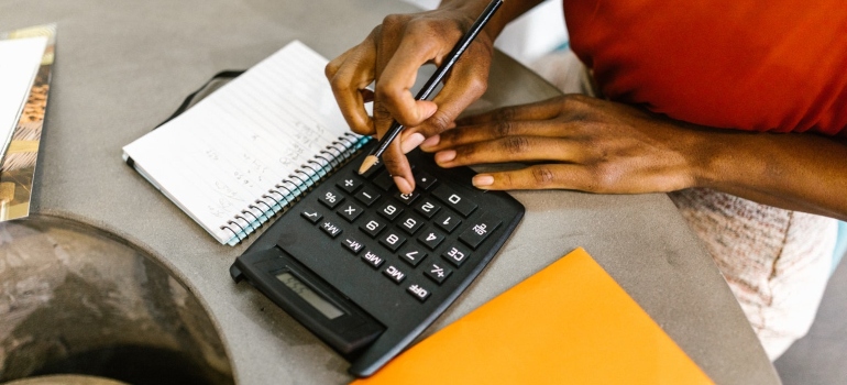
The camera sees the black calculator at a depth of 47.8 centimeters.
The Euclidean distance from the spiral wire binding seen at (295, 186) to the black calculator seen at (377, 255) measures 8.5 centimeters.
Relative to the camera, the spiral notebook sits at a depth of 55.2 centimeters.
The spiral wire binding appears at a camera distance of 52.1 centimeters.
